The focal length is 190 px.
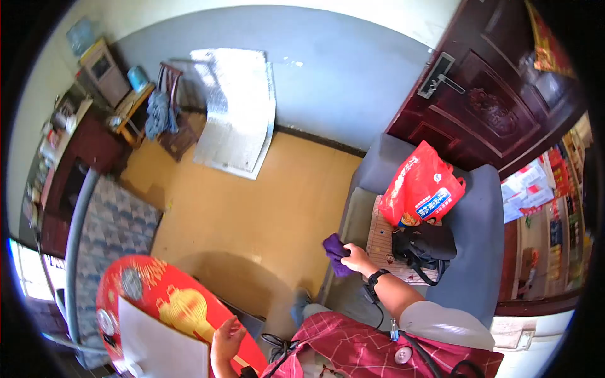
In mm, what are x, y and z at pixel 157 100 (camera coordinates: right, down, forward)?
(-974, -600, 913)

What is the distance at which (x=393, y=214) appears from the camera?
820mm

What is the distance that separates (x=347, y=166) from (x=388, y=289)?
3.381 feet

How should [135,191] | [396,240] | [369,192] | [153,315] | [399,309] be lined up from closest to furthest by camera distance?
1. [399,309]
2. [153,315]
3. [396,240]
4. [369,192]
5. [135,191]

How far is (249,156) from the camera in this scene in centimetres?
132.9

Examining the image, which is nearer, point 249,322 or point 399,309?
point 399,309

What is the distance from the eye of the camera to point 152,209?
3.288 ft

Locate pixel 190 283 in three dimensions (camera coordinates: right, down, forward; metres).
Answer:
(-0.387, 0.318, 0.527)

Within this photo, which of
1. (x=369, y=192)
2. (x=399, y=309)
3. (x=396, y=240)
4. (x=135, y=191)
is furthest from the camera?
(x=135, y=191)

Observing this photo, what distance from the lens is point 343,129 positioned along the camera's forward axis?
121.0 centimetres

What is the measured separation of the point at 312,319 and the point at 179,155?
1415mm

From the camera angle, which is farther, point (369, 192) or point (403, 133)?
point (369, 192)

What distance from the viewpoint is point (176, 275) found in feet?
1.728

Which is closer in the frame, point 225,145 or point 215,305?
point 215,305

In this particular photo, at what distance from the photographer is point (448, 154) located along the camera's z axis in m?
0.772

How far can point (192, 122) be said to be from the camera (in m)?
1.362

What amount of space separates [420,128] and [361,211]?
51.6 cm

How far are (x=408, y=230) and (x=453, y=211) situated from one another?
298mm

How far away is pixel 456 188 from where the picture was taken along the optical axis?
2.313ft

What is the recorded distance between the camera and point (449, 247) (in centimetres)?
63.4

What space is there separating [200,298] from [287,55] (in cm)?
115.4

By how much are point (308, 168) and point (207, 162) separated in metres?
0.755

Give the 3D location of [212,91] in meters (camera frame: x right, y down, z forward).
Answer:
(-0.674, -0.738, 1.188)
